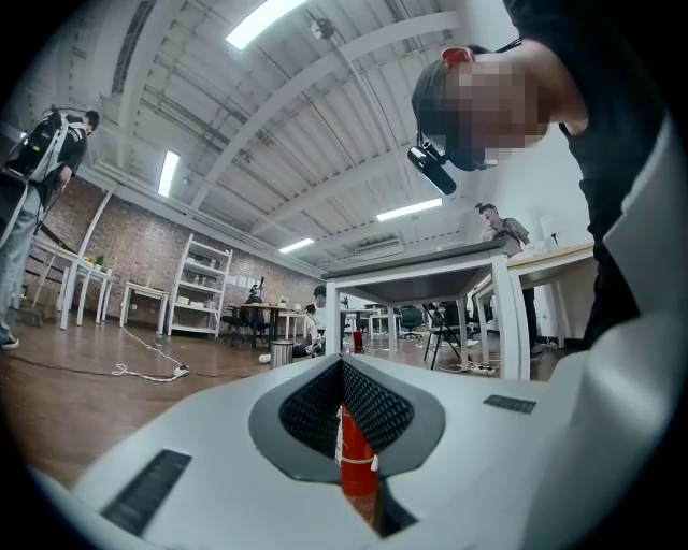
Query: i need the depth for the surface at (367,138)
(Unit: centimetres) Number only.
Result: 188.7
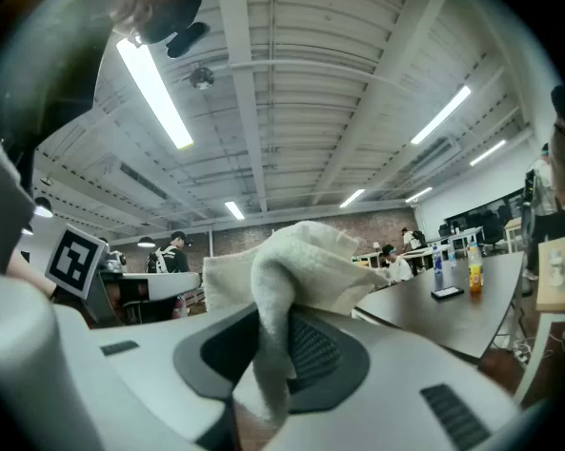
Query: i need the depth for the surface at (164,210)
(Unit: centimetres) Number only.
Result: 348.2
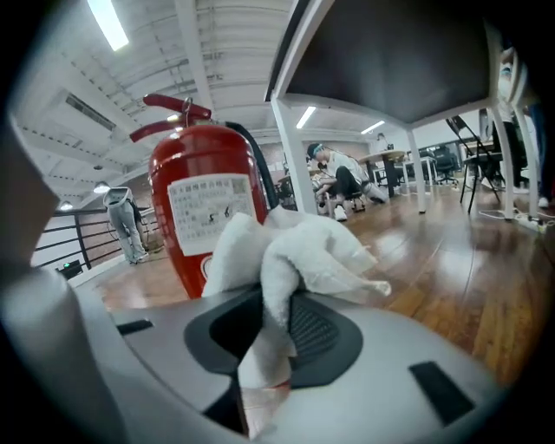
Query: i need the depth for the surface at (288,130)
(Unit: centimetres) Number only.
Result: 32.2
